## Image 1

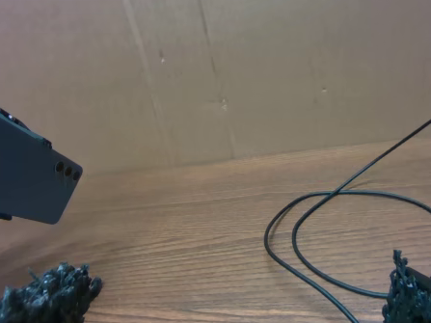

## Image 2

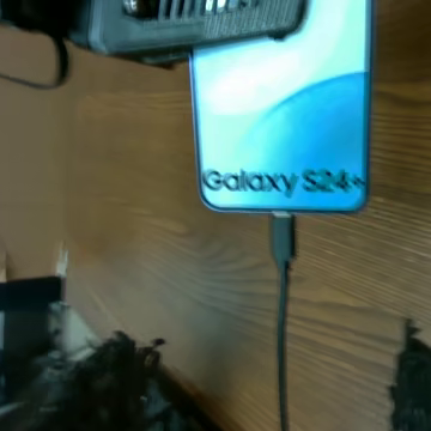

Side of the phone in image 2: right.
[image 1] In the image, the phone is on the left.
